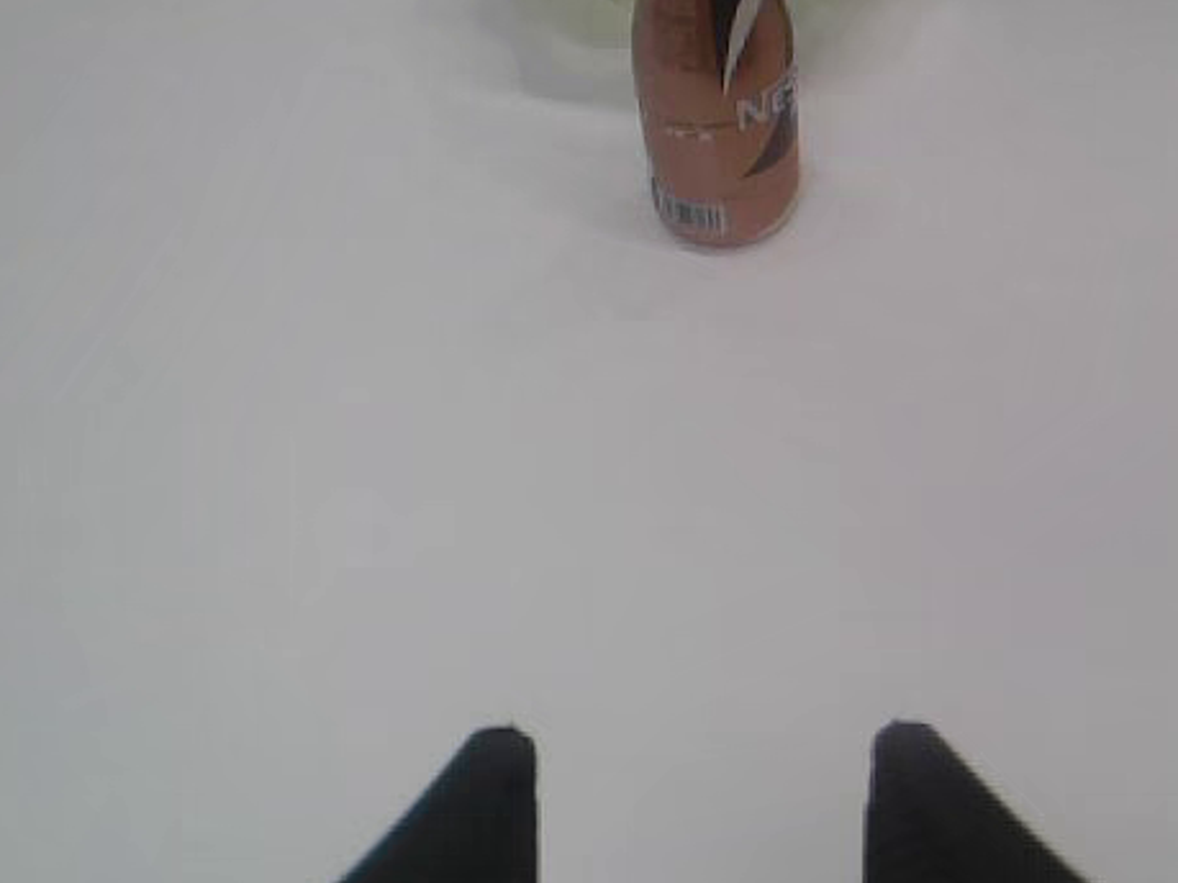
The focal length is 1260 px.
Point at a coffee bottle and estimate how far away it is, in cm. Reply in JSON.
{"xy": [719, 103], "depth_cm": 43.2}
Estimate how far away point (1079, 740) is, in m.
0.356
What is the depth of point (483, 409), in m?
0.452
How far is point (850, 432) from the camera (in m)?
0.427
